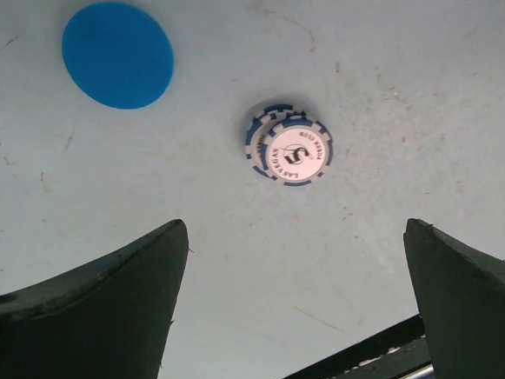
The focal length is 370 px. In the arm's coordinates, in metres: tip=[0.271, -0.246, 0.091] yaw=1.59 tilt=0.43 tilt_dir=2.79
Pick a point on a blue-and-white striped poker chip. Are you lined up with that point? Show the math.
Blue-and-white striped poker chip: pixel (306, 129)
Where the gripper would land: (277, 161)
Error right in the image ≈ 0.016 m
Error up in the image ≈ 0.018 m
Image right, in the arm's axes = (cos(yaw), sin(yaw)) = (cos(1.59), sin(1.59)) = (-0.019, 1.000)
Image up, in the arm's axes = (-sin(yaw), cos(yaw)) = (-1.000, -0.019)
Move = error right × image right + error up × image up = 0.016 × (-0.019, 1.000) + 0.018 × (-1.000, -0.019) = (-0.018, 0.016) m
Goal = tip + move = (0.271, -0.246) + (-0.018, 0.016) = (0.253, -0.230) m
Distance to move = √((-0.018)² + 0.016²) = 0.024 m
Lined up (within 0.02 m)? 0.024 ≥ 0.02, so no
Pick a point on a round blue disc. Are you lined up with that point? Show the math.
Round blue disc: pixel (116, 48)
Where the gripper would land: (277, 161)
Error right in the image ≈ -0.074 m
Error up in the image ≈ 0.060 m
Image right, in the arm's axes = (cos(yaw), sin(yaw)) = (cos(1.59), sin(1.59)) = (-0.019, 1.000)
Image up, in the arm's axes = (-sin(yaw), cos(yaw)) = (-1.000, -0.019)
Move = error right × image right + error up × image up = -0.074 × (-0.019, 1.000) + 0.060 × (-1.000, -0.019) = (-0.059, -0.075) m
Goal = tip + move = (0.271, -0.246) + (-0.059, -0.075) = (0.212, -0.321) m
Distance to move = √((-0.059)² + (-0.075)²) = 0.095 m
Lined up (within 0.02 m)? 0.095 ≥ 0.02, so no
